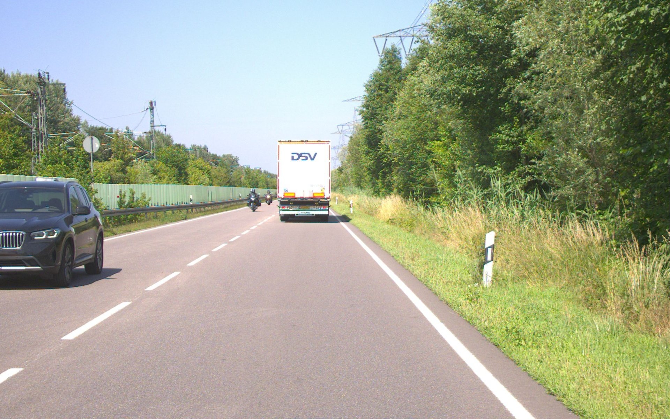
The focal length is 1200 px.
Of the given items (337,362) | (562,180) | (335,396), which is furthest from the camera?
(562,180)

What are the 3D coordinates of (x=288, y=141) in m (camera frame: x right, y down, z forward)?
(-2.08, -2.98, 56.17)

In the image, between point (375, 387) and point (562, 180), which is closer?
point (375, 387)

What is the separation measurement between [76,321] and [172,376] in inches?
174

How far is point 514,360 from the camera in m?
10.7

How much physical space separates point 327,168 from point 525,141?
22.4 metres

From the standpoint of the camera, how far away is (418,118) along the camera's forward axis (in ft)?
219

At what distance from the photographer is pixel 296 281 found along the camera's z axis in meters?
19.5

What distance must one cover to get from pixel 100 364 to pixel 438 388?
3071mm

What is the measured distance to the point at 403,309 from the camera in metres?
15.3

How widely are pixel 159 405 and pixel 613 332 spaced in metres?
5.39

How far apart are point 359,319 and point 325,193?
42.7 meters

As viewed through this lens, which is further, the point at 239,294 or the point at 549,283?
the point at 549,283

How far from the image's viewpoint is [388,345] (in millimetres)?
11743

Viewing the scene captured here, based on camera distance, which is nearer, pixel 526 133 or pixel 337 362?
pixel 337 362

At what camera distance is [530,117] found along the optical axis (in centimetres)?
3426

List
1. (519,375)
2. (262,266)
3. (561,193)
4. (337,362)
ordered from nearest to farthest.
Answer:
(519,375), (337,362), (262,266), (561,193)

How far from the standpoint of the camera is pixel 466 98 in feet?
113

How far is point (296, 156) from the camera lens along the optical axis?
56.6 metres

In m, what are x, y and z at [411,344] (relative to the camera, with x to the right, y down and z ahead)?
(0.77, 1.36, 11.73)

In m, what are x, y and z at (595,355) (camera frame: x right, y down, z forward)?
(2.22, 1.26, 10.14)

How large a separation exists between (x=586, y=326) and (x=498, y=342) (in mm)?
1189

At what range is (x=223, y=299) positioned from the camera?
16.5m
